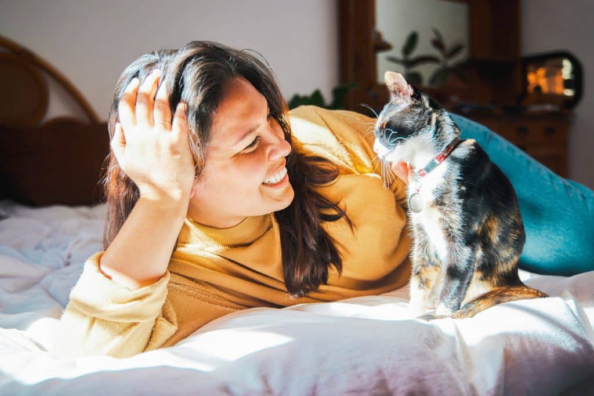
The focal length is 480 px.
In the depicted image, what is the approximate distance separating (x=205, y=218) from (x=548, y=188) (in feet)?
1.91

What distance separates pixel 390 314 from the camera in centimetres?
65

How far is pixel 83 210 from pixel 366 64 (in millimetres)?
1788

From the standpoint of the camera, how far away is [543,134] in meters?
3.18

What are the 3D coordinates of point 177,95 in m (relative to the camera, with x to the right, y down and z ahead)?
(-0.16, -0.13, 0.62)

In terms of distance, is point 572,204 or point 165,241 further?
point 572,204

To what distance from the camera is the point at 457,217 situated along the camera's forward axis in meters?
0.55

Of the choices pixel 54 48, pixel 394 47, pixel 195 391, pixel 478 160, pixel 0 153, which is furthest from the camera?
pixel 394 47

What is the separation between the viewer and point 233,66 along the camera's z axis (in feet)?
2.26

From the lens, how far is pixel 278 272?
812 millimetres

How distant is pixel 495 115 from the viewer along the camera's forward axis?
286 centimetres

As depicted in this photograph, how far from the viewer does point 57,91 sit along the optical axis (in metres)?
2.33

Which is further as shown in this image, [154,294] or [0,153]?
[0,153]

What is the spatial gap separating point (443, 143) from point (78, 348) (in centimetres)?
53

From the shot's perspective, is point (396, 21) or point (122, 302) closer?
point (122, 302)

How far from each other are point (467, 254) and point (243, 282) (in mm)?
388

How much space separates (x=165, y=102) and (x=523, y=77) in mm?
3606

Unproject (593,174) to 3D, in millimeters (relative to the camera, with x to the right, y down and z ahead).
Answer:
(2051, -160, 3316)

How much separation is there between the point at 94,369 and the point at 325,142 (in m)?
0.57

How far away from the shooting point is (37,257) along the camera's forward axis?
1.30 m

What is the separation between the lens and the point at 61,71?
2.28 metres

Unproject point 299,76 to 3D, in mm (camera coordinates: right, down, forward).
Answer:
(15, -710, 2811)

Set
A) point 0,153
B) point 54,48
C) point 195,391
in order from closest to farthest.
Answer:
point 195,391, point 0,153, point 54,48
